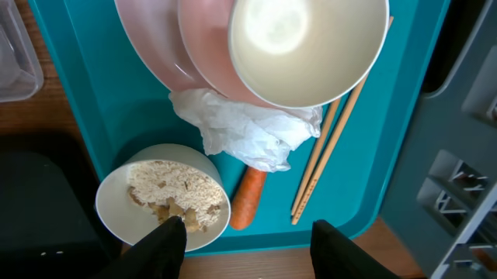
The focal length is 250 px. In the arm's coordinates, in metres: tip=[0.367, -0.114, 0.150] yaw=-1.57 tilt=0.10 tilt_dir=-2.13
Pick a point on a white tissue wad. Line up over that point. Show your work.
White tissue wad: pixel (249, 131)
Going straight down, the gripper lands at: (237, 125)
Gap right in the image ~ 0.008 m
Gap up in the image ~ -0.006 m
Image right, in the arm's axes = (cos(yaw), sin(yaw)) = (cos(-1.57), sin(-1.57)) = (0.001, -1.000)
Image up, in the arm's axes = (-sin(yaw), cos(yaw)) = (1.000, 0.001)
Move = gap right * image right + gap up * image up = 0.008 * (0.001, -1.000) + (-0.006) * (1.000, 0.001) = (-0.006, -0.008) m
Target = tip + move = (0.367, -0.114) + (-0.006, -0.008) = (0.361, -0.122) m
Distance to move = sqrt((-0.006)**2 + (-0.008)**2) = 0.010 m
Already lined up (within 0.02 m)? 0.010 < 0.02, so yes
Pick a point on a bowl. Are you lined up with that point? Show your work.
Bowl: pixel (128, 221)
Going straight down, the gripper lands at: (237, 125)
Gap right in the image ~ -0.112 m
Gap up in the image ~ -0.121 m
Image right, in the arm's axes = (cos(yaw), sin(yaw)) = (cos(-1.57), sin(-1.57)) = (0.001, -1.000)
Image up, in the arm's axes = (-sin(yaw), cos(yaw)) = (1.000, 0.001)
Move = gap right * image right + gap up * image up = -0.112 * (0.001, -1.000) + (-0.121) * (1.000, 0.001) = (-0.121, 0.112) m
Target = tip + move = (0.367, -0.114) + (-0.121, 0.112) = (0.246, -0.002) m
Distance to move = sqrt((-0.121)**2 + 0.112**2) = 0.165 m
Lined up (within 0.02 m)? 0.165 >= 0.02, so no
